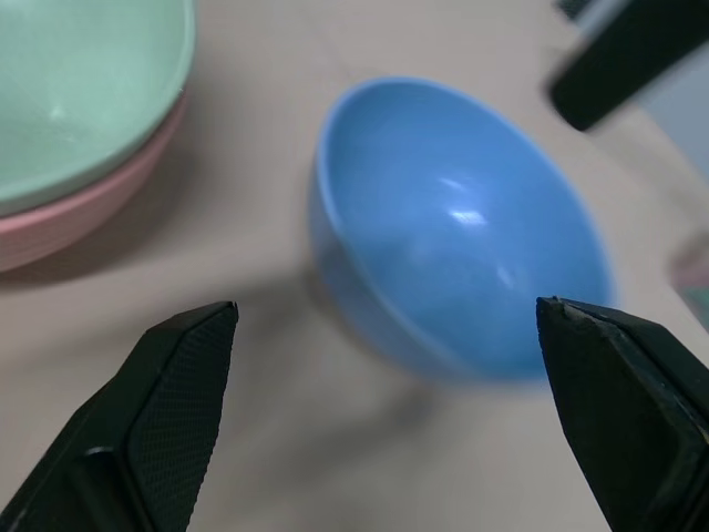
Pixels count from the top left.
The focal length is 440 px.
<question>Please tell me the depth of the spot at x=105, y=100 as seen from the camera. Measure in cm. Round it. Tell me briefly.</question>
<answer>About 17cm.</answer>
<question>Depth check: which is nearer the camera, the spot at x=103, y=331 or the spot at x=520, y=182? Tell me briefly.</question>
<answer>The spot at x=103, y=331 is nearer the lens.</answer>
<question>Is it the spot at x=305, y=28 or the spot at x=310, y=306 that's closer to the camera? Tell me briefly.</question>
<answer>Closer: the spot at x=310, y=306</answer>
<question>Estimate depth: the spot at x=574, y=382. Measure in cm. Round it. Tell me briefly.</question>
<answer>About 8cm from the camera.</answer>
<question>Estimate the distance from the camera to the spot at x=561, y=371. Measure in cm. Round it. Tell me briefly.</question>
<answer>Estimated at 9cm.</answer>
